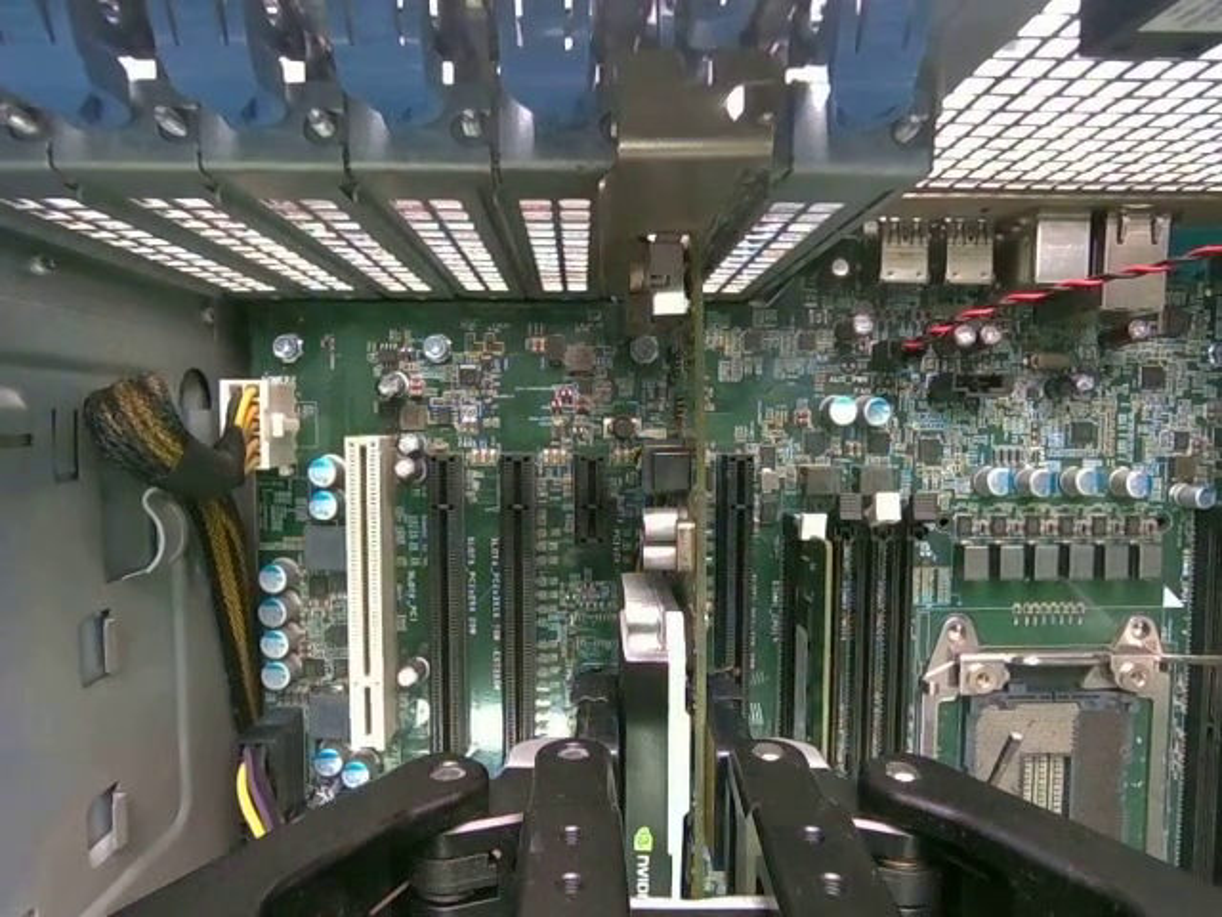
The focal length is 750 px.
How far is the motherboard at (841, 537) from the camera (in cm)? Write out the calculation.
True size ≈ 27.4 cm
Opposite edges: (258, 498), (1191, 561)
Apparent size = √((1191 − 258)² + (561 − 498)²) = 935 px
Depth = focal length × true size / apparent size = 750 × 27.4 / 935 = 22.0 cm
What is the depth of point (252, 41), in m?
0.090
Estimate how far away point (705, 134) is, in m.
0.102
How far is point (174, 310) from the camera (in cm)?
18.2
